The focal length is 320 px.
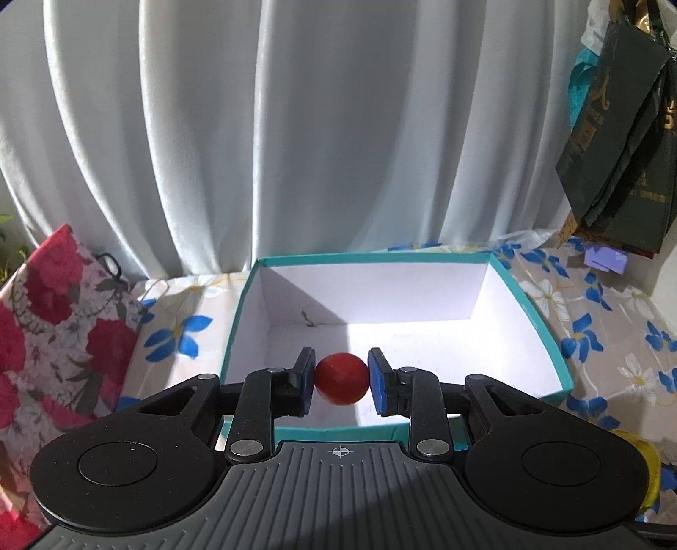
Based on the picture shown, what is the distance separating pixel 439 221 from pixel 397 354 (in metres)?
0.300

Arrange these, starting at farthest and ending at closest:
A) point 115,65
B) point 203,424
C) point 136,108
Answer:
point 136,108
point 115,65
point 203,424

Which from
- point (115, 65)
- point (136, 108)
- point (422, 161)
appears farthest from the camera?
point (422, 161)

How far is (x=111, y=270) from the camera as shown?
0.478 m

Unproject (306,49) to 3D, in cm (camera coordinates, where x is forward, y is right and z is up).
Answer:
(32.5, -4.1, 29.3)

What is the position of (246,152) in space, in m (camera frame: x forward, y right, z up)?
(0.405, -0.129, 0.177)

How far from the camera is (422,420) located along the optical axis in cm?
7.2

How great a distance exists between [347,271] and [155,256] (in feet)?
1.156

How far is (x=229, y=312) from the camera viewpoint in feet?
1.438

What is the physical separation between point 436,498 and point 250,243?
48.7cm

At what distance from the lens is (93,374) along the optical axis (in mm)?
288

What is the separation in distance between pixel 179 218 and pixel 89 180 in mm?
161

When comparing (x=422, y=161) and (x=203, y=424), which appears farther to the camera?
(x=422, y=161)

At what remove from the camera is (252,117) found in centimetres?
37.7

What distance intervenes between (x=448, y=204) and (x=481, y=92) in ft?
0.712

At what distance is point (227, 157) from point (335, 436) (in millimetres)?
377

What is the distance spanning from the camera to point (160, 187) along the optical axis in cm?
39.1

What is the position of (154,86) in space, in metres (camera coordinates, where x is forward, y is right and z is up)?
(0.293, -0.231, 0.241)

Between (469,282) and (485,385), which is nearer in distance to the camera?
(485,385)

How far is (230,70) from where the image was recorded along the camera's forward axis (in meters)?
0.330

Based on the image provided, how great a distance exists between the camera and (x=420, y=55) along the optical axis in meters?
0.372

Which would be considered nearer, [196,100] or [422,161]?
[196,100]

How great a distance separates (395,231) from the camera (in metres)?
0.564
